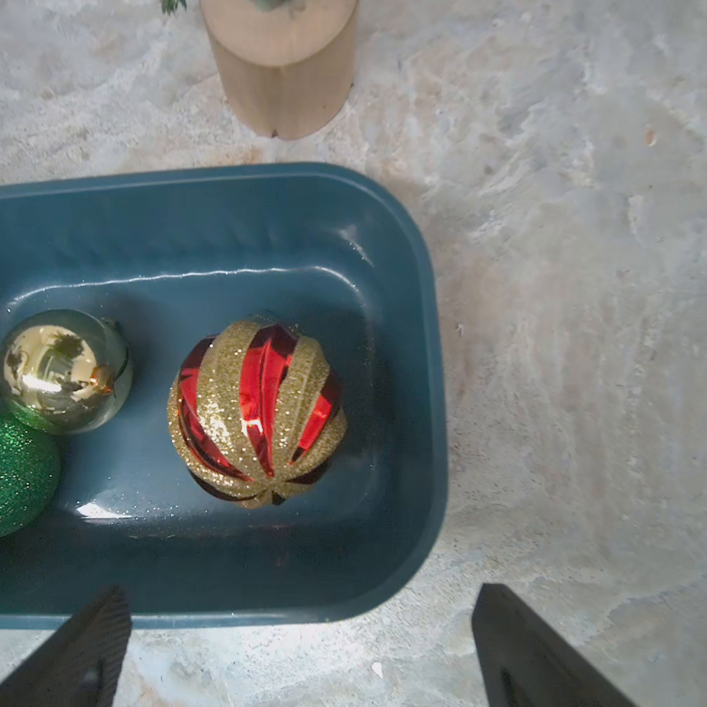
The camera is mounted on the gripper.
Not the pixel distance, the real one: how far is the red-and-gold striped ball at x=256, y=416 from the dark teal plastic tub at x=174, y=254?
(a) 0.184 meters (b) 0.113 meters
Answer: b
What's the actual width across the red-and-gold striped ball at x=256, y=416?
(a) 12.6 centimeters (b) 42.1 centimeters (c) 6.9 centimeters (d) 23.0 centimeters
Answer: c
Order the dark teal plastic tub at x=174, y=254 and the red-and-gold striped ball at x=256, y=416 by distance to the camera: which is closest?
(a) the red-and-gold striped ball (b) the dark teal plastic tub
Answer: a
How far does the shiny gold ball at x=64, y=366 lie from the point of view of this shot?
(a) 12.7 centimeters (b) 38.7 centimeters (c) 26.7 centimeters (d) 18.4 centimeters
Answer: d
